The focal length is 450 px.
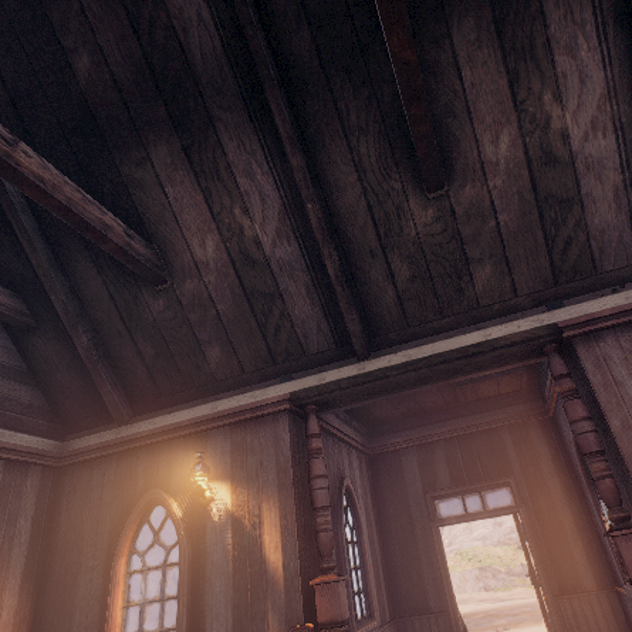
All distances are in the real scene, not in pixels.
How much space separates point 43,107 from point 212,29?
2.52 metres

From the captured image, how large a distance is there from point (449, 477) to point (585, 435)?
444 centimetres

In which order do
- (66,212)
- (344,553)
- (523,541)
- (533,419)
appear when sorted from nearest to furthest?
(66,212), (344,553), (523,541), (533,419)

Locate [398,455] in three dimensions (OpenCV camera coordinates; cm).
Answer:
(176, 291, 951)

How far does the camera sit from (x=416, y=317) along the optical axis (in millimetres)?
6118

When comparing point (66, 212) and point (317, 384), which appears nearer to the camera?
point (66, 212)

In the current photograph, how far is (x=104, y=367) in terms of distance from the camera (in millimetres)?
7211

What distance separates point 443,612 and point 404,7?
907 cm

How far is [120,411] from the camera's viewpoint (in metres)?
7.29

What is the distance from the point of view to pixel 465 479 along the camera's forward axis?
8814 mm

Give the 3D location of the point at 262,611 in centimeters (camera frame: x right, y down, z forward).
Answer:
(-61, 346, 547)

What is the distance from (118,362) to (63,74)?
402 cm

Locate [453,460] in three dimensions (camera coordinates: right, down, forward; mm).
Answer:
(2799, 2908, 9038)

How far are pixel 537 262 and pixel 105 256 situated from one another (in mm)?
5910

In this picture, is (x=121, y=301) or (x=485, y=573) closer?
(x=121, y=301)

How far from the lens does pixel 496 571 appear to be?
2953cm

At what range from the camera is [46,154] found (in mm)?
6353

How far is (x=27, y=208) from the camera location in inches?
262

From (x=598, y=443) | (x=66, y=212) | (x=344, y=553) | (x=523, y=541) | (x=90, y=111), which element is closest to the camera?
(x=598, y=443)

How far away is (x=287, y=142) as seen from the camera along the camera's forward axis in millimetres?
5458

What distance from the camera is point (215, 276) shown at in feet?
21.3

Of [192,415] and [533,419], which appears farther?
[533,419]

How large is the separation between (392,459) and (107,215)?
7050 mm
